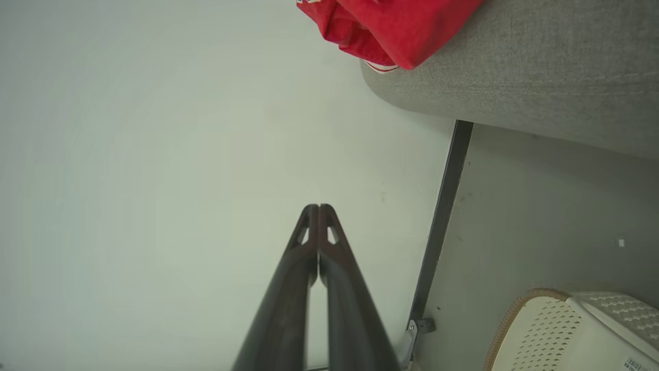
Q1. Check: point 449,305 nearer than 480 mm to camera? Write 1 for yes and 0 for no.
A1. 0

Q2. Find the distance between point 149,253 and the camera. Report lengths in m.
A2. Roughly 0.609 m.

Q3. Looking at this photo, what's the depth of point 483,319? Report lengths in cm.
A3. Roughly 60.4 cm.

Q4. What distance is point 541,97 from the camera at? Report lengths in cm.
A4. Roughly 14.9 cm.

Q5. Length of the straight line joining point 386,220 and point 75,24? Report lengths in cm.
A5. Roughly 73.1 cm.

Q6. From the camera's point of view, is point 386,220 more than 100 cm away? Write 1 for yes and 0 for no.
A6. 0

